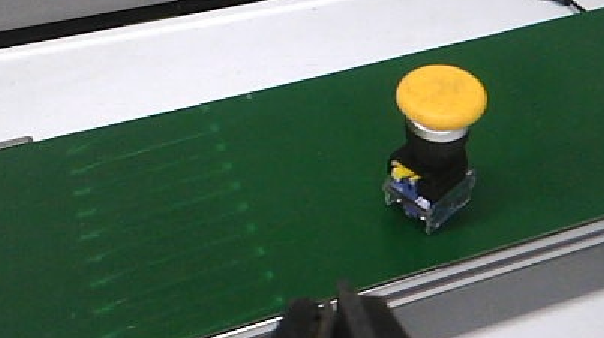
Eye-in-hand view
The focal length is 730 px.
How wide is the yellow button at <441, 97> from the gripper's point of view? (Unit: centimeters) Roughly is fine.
4
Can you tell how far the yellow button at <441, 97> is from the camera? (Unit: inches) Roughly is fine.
12
